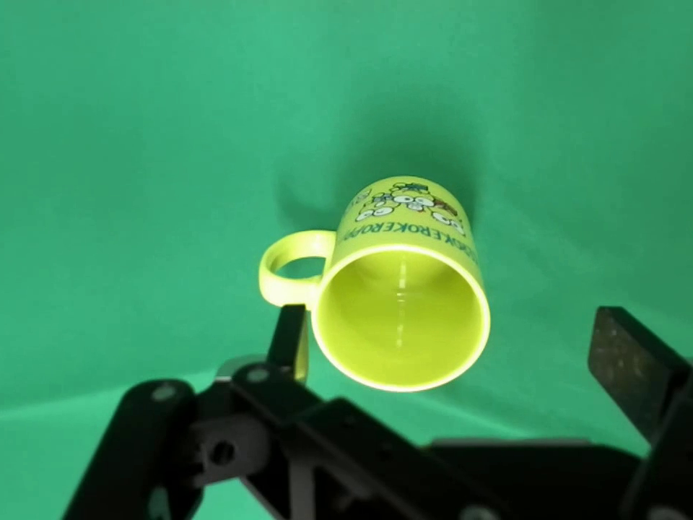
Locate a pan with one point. Not visible.
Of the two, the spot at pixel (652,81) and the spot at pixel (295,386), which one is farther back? The spot at pixel (652,81).
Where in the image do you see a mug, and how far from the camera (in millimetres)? (408,217), 263 mm
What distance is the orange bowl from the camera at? Orange bowl not visible.
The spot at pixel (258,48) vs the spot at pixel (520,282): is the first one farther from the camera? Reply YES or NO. NO.
